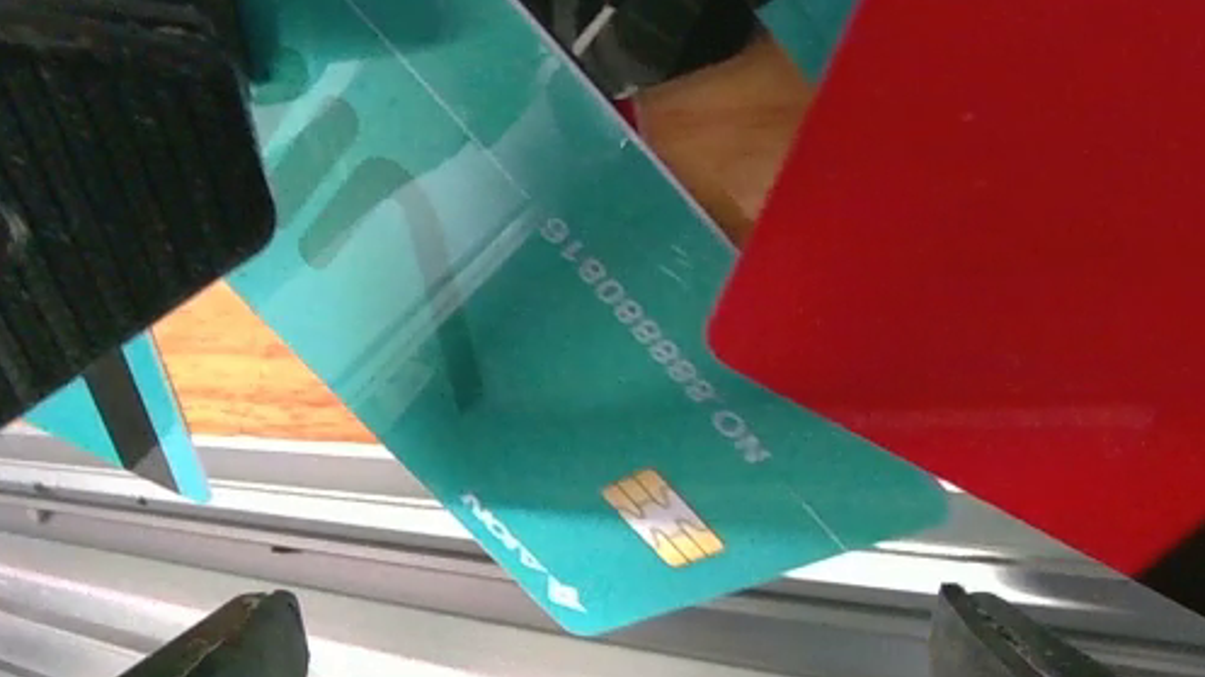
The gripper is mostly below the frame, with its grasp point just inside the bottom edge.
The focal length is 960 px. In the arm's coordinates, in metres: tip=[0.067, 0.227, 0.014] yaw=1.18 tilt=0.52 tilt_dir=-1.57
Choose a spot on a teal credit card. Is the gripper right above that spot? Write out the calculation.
Teal credit card: at (490, 272)
Spot straight below the gripper: (649, 594)
Error right in the image ≈ -0.015 m
Error up in the image ≈ 0.037 m
Image right, in the arm's axes = (cos(yaw), sin(yaw)) = (cos(1.18), sin(1.18)) = (0.381, 0.925)
Image up, in the arm's axes = (-sin(yaw), cos(yaw)) = (-0.925, 0.381)
Move = error right × image right + error up × image up = -0.015 × (0.381, 0.925) + 0.037 × (-0.925, 0.381) = (-0.040, 0.000) m
Target = tip + move = (0.067, 0.227) + (-0.040, 0.000) = (0.027, 0.227) m
Length of the move = √((-0.040)² + 0.000²) = 0.040 m
Lined up (within 0.02 m)? 0.040 ≥ 0.02, so no
